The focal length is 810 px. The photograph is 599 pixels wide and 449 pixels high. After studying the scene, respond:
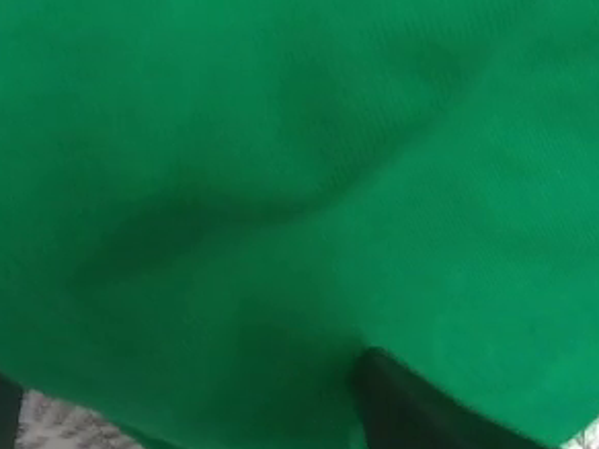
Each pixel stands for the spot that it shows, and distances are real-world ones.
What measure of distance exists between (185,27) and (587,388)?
0.117 metres

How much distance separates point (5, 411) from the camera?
131 mm

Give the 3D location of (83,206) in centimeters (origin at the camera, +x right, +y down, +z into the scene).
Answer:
(-3.3, -0.3, 12.0)

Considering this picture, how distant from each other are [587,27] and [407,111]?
3.4 cm

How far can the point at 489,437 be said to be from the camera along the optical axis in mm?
101

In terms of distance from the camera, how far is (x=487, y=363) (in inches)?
6.47

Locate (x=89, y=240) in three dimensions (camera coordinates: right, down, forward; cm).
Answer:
(-3.3, 0.3, 12.2)

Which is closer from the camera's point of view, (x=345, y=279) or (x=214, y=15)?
(x=214, y=15)

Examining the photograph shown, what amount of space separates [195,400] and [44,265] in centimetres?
3.6

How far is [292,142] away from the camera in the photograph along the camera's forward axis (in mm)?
128

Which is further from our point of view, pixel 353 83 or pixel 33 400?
pixel 33 400

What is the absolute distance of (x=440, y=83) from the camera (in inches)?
5.22

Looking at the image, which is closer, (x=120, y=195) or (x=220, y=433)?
(x=120, y=195)

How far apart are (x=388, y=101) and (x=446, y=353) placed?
0.055m

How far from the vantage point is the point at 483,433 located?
0.102 metres

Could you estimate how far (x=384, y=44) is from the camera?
12.6 cm

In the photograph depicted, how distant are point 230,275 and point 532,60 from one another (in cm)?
6.1

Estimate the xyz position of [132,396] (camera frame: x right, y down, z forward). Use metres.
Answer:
(-0.028, 0.029, 0.132)

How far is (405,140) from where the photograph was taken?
0.136m

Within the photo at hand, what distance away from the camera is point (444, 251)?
149mm
